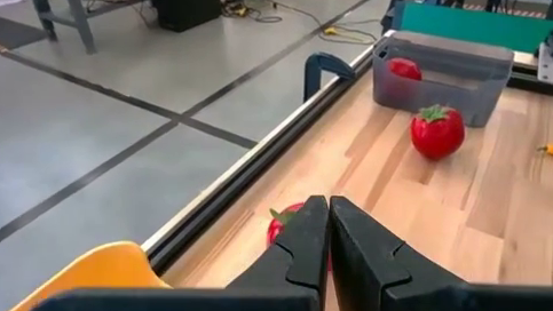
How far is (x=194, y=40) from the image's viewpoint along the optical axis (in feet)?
11.143

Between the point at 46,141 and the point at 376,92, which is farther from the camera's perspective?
the point at 46,141

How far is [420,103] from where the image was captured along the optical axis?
1.843 feet

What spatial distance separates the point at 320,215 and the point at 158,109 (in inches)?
97.48

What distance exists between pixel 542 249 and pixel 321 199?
14.55 inches

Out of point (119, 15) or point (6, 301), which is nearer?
point (6, 301)

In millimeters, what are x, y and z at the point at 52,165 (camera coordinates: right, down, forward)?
(-1163, 50, 1978)

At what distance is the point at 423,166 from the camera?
18.46 inches

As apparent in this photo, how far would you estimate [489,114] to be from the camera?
521 millimetres

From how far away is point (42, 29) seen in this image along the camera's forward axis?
3757 mm

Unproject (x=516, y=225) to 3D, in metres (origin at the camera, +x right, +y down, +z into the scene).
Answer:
(0.257, 0.075, 0.381)

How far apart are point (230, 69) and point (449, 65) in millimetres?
2376

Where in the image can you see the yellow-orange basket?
(77, 285)

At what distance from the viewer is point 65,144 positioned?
213.3 cm

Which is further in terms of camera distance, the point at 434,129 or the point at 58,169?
the point at 58,169

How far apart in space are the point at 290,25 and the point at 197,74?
1.277 meters

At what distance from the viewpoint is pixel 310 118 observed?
1.802 ft

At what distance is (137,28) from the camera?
370.5cm
